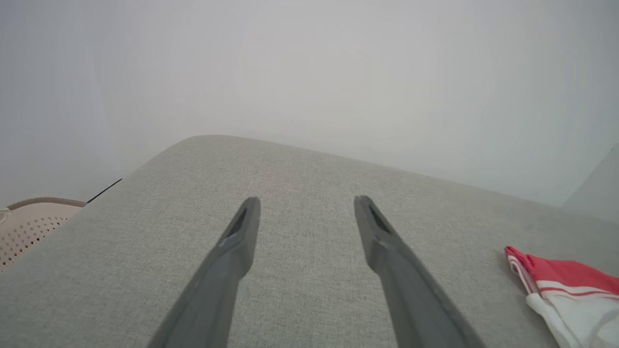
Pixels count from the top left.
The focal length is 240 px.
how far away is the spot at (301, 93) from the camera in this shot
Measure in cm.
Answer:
Around 58.8 cm
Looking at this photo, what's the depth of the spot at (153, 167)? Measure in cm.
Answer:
Around 35.5 cm
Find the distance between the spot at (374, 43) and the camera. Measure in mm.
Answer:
Around 513 mm
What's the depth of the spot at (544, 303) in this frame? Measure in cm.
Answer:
Around 22.1 cm
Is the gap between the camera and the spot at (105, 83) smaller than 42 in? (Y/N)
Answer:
Y
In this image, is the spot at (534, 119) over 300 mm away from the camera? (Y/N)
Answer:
Y
